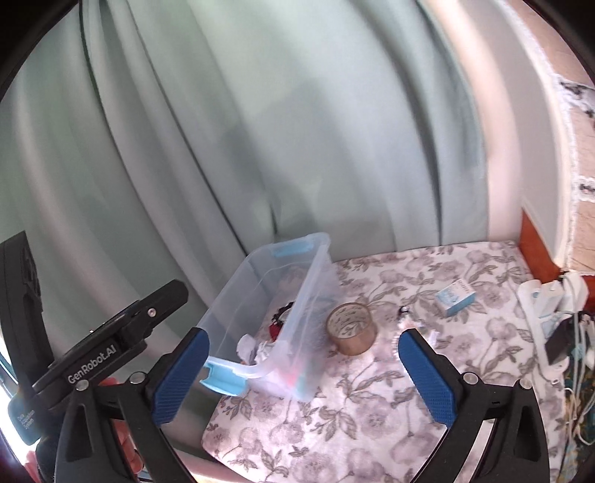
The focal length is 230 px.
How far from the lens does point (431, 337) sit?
320mm

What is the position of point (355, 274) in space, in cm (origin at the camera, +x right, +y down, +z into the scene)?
(13.5, 3.1, 56.1)

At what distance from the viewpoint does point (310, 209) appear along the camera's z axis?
49.2cm

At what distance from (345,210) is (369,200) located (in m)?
0.06

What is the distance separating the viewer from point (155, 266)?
437 mm

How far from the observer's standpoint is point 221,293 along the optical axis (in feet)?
1.44

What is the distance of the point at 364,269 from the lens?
0.56 meters

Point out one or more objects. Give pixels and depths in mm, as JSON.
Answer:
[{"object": "small blue-and-white box", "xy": [455, 297], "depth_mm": 334}]

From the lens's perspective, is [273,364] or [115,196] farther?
[115,196]

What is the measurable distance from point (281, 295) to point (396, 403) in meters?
0.41

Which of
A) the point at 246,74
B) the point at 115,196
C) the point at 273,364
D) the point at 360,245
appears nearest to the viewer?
the point at 273,364

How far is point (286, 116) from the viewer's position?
357mm

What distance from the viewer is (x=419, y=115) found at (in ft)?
0.98

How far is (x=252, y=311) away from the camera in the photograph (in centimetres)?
51.2

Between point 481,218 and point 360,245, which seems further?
point 360,245

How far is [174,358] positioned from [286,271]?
46.6 cm

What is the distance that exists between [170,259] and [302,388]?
0.40 metres

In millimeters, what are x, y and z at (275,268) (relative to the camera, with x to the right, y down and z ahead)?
(-63, 16, 544)
